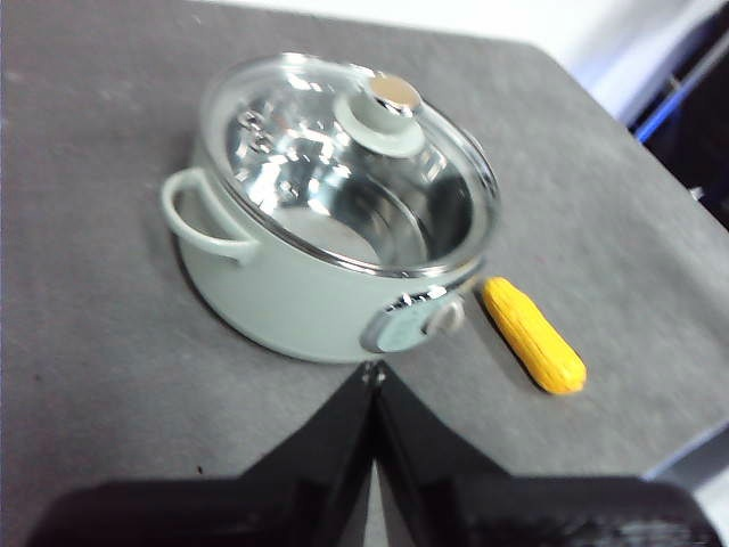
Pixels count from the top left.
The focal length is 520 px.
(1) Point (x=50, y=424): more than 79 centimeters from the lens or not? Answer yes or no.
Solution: No
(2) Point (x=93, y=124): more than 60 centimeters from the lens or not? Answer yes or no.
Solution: No
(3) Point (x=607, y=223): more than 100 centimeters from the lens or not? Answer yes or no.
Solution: No
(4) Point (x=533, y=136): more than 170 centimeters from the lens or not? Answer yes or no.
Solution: No
